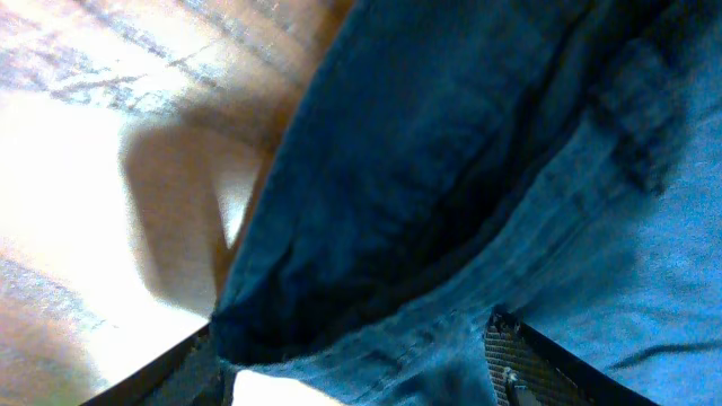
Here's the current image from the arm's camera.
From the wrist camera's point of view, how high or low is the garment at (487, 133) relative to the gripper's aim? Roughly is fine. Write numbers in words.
two inches up
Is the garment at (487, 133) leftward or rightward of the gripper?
right
